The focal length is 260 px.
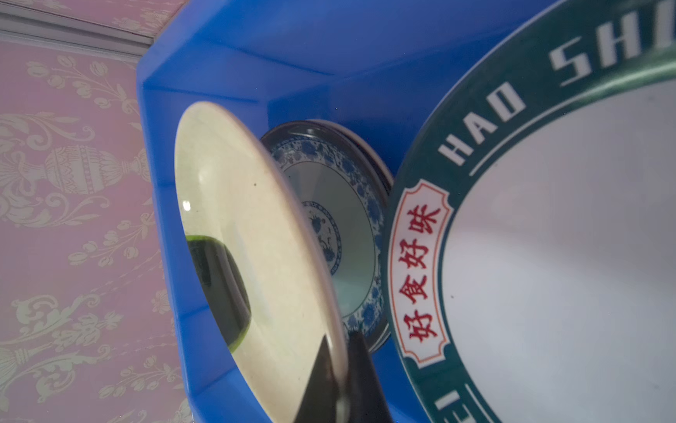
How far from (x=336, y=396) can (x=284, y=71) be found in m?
0.15

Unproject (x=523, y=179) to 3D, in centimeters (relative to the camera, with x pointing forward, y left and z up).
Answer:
(9.9, -7.1, 1.2)

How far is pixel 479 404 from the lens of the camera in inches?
4.61

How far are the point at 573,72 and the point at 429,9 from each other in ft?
0.16

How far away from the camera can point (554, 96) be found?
82 millimetres

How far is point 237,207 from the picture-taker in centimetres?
13.8

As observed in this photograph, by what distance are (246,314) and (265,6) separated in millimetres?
159

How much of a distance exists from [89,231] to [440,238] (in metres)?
0.62

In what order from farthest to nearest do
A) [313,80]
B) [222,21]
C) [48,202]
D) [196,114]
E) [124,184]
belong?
[124,184] → [48,202] → [313,80] → [196,114] → [222,21]

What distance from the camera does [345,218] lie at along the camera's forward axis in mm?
165

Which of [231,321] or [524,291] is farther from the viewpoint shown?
[231,321]

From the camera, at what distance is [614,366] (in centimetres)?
9.4

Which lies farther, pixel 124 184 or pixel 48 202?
pixel 124 184

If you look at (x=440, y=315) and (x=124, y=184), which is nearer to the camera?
(x=440, y=315)

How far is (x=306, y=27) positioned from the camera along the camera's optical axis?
0.10m

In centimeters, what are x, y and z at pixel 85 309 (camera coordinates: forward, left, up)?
(49.8, 47.0, -16.9)

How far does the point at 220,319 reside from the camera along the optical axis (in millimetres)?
184

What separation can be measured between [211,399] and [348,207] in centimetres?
18.4

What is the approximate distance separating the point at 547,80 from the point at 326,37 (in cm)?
8.2

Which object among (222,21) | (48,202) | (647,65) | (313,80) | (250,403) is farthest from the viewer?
(48,202)

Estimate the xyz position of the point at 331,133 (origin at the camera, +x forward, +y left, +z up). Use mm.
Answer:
(147, 4, 42)

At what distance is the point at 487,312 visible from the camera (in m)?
0.12

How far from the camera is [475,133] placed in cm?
9.8
